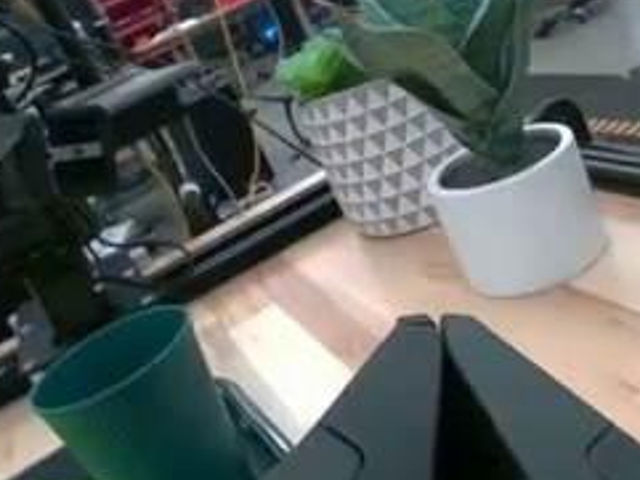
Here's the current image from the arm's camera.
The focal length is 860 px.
From where the picture was taken, the spot at 269,343 is about 616mm away.
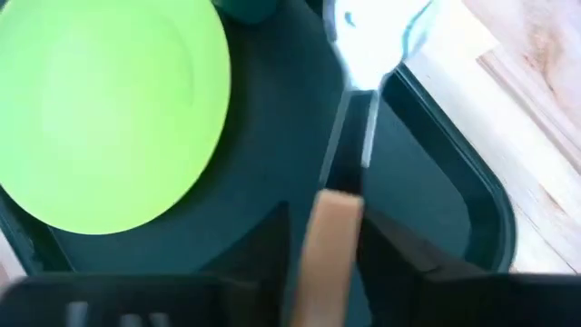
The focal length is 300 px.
From where the picture was taken, the spot at 146,255 is about 260mm away.
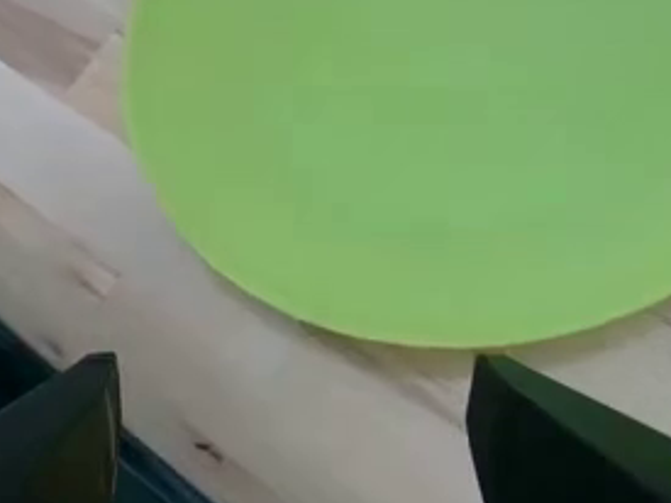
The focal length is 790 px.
From where the picture was taken, the spot at 584,137 is about 272mm away.
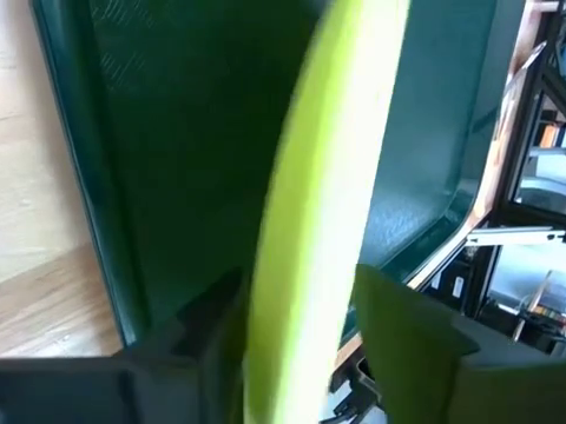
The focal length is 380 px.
From where the picture was taken, the spot at 507,147 is about 617mm away.
